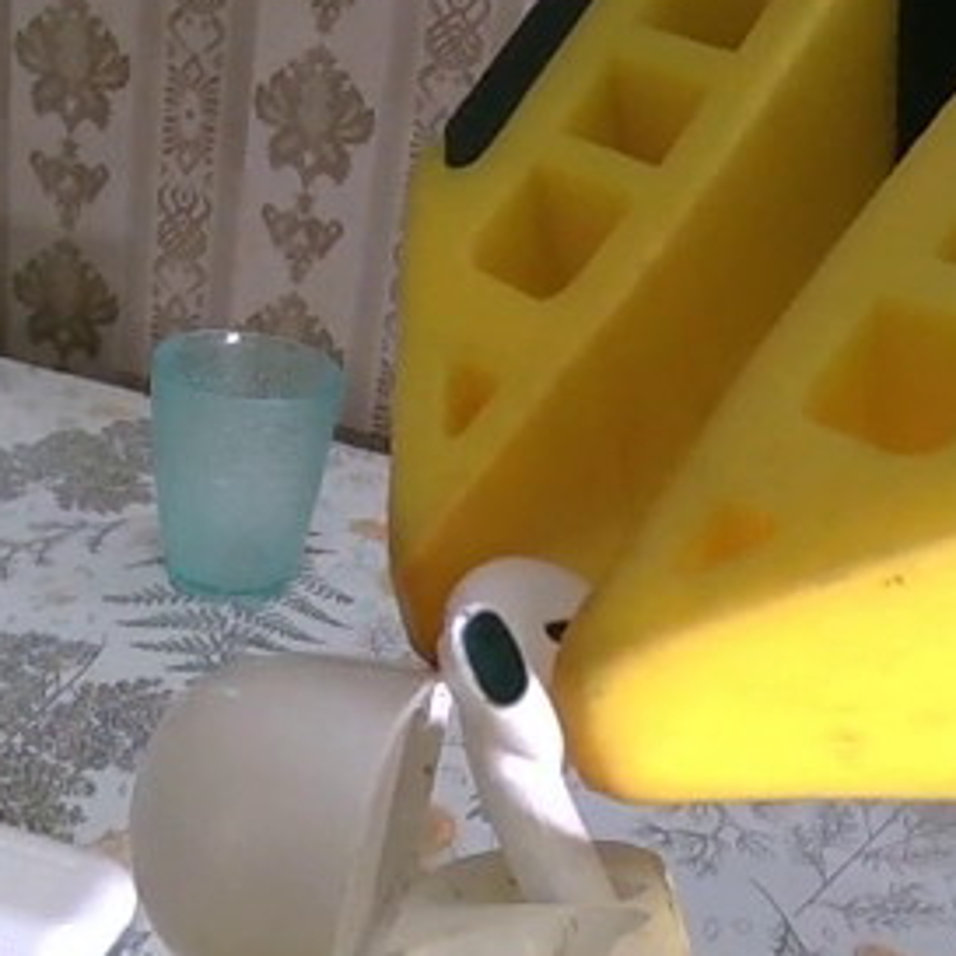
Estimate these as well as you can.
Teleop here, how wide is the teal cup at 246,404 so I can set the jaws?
6.9 centimeters

